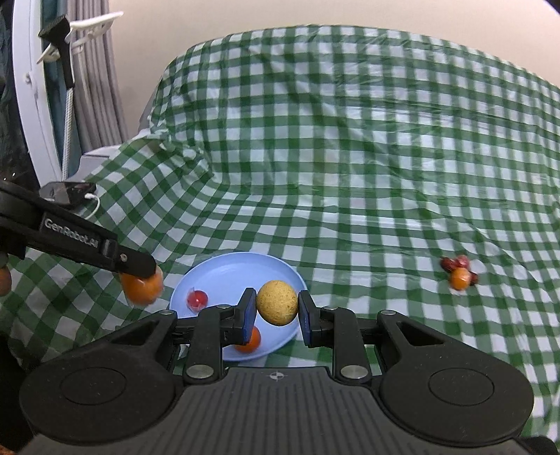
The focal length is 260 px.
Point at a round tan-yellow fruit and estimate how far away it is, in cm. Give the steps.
Position in the image: (277, 302)
Opposite edges: (277, 280), (277, 326)
Size in the image = 326 - 280 = 46 px
Real size: about 2.4 cm
Depth = focal length * real size / size in the image = 260 * 2.4 / 46 = 13.6 cm
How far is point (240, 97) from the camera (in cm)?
61.1
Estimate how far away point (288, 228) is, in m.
0.529
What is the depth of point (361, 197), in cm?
58.4
